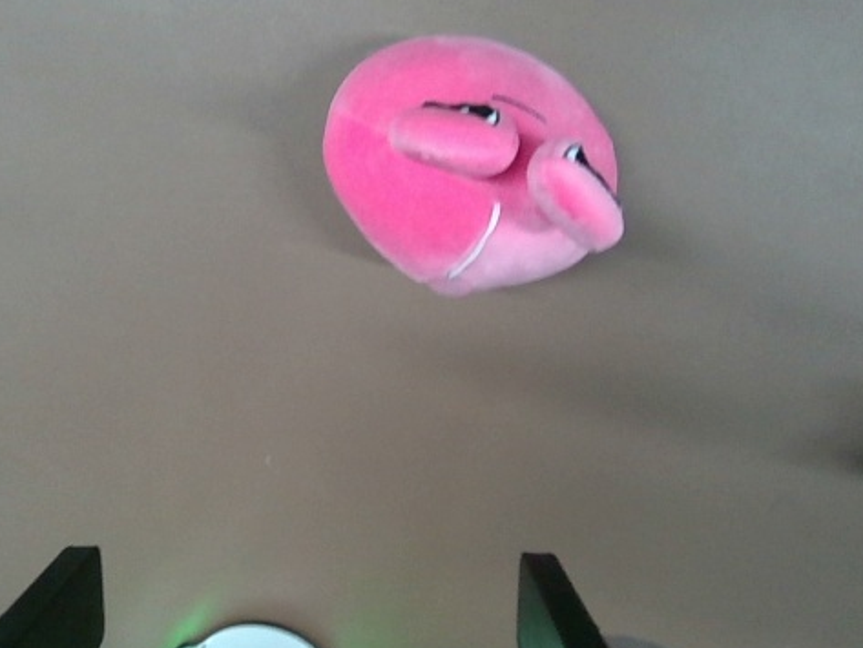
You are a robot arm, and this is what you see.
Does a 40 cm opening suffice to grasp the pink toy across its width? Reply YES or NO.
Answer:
YES.
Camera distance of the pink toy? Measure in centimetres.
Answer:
In camera coordinates, the pink toy has a depth of 32.8 cm.
